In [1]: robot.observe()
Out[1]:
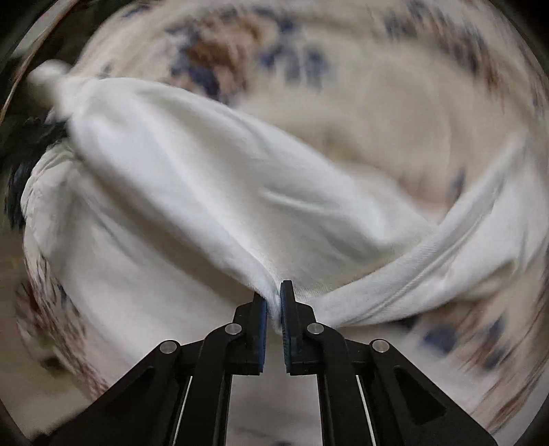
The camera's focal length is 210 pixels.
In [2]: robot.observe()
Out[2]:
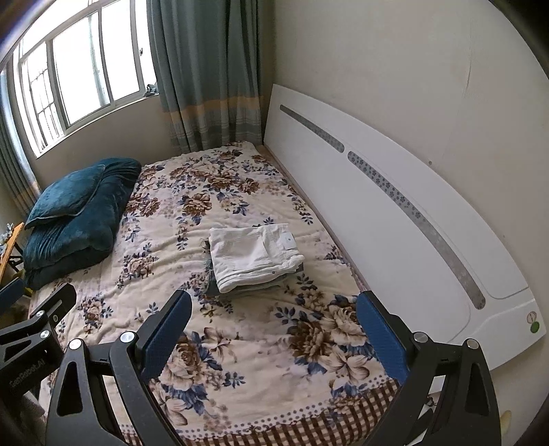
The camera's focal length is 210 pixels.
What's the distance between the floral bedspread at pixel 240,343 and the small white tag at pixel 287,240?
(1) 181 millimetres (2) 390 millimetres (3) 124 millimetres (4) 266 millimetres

(2) 390 millimetres

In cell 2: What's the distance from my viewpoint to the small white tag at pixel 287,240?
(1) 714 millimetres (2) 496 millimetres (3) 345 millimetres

(1) 714 millimetres

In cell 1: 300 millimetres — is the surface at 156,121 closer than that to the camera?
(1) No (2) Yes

(2) Yes

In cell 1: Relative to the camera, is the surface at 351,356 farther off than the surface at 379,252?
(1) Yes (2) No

(2) No

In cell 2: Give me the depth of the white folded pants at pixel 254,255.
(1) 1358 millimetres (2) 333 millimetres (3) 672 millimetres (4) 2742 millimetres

(3) 672 millimetres

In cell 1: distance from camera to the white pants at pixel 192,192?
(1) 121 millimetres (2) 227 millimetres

(1) 121 millimetres

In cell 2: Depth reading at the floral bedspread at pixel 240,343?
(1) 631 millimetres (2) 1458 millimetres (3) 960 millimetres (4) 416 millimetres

(1) 631 millimetres

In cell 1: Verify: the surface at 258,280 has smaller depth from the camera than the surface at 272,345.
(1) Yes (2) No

(1) Yes

